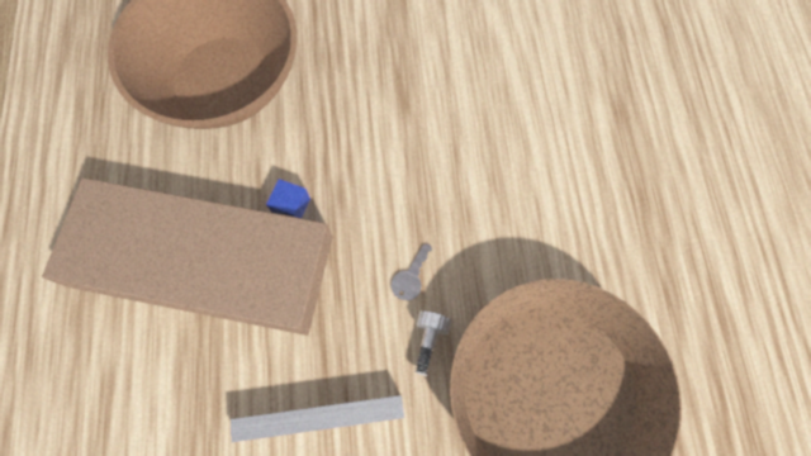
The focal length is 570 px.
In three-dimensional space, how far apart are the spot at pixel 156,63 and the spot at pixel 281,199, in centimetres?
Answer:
16.1 cm.
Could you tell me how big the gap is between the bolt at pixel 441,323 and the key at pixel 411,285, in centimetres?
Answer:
1.4 cm.
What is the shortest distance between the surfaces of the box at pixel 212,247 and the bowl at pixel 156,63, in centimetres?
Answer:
4.9 cm.
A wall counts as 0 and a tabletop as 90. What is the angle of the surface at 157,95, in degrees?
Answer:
31 deg.
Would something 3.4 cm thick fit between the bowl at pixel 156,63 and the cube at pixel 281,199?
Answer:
Yep.
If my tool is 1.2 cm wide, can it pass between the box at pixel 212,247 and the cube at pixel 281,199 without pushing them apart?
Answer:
Nope.
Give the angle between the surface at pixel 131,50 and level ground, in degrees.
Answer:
64 deg.
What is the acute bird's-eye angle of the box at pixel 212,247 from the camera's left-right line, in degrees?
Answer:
11 deg.
